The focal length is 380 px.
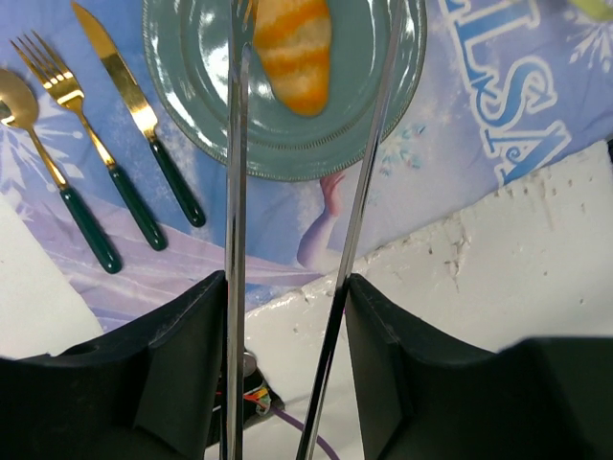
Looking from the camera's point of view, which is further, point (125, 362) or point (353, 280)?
point (353, 280)

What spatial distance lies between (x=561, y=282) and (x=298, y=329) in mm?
289

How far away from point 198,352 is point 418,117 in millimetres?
300

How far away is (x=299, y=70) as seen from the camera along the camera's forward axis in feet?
0.921

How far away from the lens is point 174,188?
0.323 m

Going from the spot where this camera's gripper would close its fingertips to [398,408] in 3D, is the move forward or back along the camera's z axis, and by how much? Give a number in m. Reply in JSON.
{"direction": "back", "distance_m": 0.082}

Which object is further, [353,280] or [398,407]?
[353,280]

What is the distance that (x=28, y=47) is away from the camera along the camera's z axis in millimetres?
285

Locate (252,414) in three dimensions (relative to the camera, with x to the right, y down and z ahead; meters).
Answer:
(-0.051, 0.181, 0.377)

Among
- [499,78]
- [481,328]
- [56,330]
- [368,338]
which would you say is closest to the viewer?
[368,338]

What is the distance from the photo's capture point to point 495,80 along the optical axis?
0.331 metres

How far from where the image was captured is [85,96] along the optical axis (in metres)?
0.300

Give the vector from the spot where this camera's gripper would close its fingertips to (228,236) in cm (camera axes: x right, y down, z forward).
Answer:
(-6.2, -1.7, 19.3)

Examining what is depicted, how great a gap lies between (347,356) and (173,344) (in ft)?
1.114

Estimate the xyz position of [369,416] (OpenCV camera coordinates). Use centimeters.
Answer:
(1.8, 4.8, 9.9)

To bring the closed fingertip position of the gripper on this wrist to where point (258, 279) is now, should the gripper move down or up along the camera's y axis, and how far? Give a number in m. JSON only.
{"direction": "down", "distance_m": 0.025}

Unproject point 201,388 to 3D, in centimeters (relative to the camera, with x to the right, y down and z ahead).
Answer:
(-3.0, 4.5, 10.9)

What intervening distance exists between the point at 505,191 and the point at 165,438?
37.5 centimetres

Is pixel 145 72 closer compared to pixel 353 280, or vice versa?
pixel 353 280

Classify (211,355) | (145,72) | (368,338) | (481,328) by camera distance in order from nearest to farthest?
(368,338), (211,355), (145,72), (481,328)

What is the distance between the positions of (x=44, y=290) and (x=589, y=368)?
16.13 inches

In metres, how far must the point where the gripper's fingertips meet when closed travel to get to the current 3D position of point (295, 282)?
0.218

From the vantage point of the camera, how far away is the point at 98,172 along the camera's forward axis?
31.7 cm

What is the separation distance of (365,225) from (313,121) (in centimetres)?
10.9

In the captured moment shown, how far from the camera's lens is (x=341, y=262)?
363 mm

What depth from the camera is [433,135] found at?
1.116 feet

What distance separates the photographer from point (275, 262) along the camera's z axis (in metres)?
0.358
